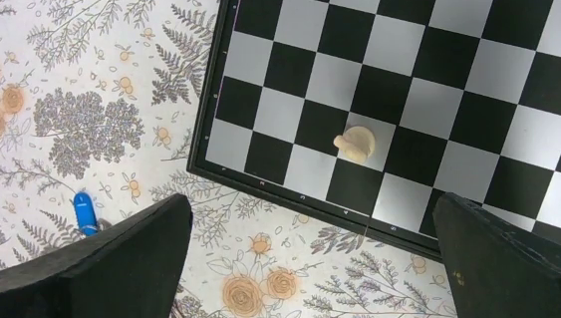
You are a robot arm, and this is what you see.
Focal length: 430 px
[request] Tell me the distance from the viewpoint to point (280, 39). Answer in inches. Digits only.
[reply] 12.8
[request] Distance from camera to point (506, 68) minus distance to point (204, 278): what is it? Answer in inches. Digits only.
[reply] -5.4
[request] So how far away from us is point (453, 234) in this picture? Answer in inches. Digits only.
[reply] 5.0
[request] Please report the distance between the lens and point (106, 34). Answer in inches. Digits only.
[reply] 16.0
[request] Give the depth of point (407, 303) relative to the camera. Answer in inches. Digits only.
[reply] 13.4
